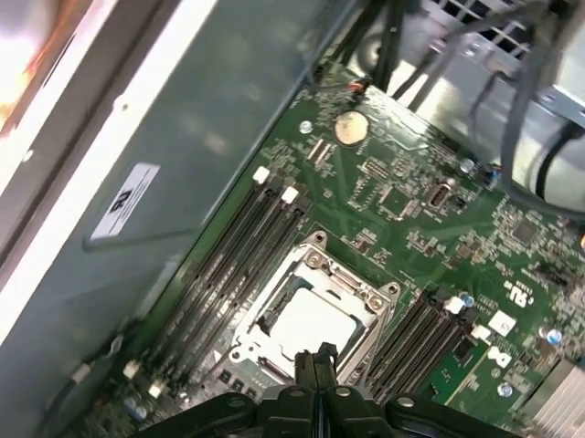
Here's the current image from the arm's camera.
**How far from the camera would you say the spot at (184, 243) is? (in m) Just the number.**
0.218

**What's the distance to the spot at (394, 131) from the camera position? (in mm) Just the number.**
224

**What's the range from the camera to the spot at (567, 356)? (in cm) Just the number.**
22.2

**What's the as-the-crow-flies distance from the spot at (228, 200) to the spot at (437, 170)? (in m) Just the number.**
0.132

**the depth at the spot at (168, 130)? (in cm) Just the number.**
12.1

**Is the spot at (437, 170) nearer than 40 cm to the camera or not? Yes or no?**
Yes

